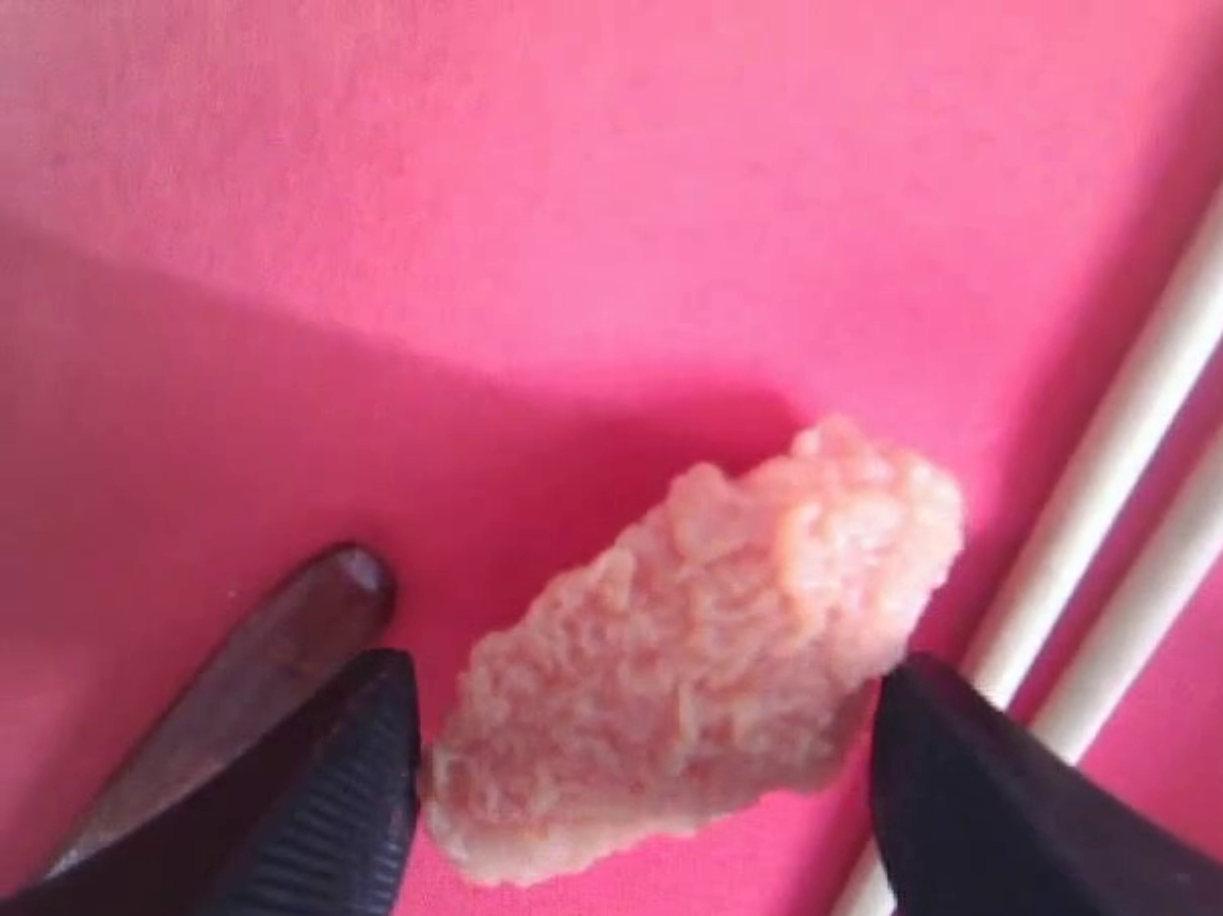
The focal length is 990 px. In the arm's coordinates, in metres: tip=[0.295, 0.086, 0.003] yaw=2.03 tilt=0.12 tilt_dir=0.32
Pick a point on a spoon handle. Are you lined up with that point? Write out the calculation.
Spoon handle: at (245, 690)
Spot straight below the gripper: (655, 725)
Error right in the image ≈ -0.051 m
Error up in the image ≈ -0.002 m
Image right, in the arm's axes = (cos(yaw), sin(yaw)) = (cos(2.03), sin(2.03)) = (-0.443, 0.896)
Image up, in the arm's axes = (-sin(yaw), cos(yaw)) = (-0.896, -0.443)
Move = error right · image right + error up · image up = -0.051 · (-0.443, 0.896) + (-0.002) · (-0.896, -0.443) = (0.024, -0.045) m
Goal = tip + move = (0.295, 0.086) + (0.024, -0.045) = (0.319, 0.041) m
Length of the move = √(0.024² + (-0.045)²) = 0.051 m
Lined up (within 0.02 m)? 0.051 ≥ 0.02, so no
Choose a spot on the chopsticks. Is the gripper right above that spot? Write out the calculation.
Chopsticks: at (1124, 433)
Spot straight below the gripper: (655, 725)
Error right in the image ≈ 0.052 m
Error up in the image ≈ 0.037 m
Image right, in the arm's axes = (cos(yaw), sin(yaw)) = (cos(2.03), sin(2.03)) = (-0.443, 0.896)
Image up, in the arm's axes = (-sin(yaw), cos(yaw)) = (-0.896, -0.443)
Move = error right · image right + error up · image up = 0.052 · (-0.443, 0.896) + 0.037 · (-0.896, -0.443) = (-0.056, 0.030) m
Goal = tip + move = (0.295, 0.086) + (-0.056, 0.030) = (0.239, 0.116) m
Length of the move = √((-0.056)² + 0.030²) = 0.064 m
Lined up (within 0.02 m)? 0.064 ≥ 0.02, so no
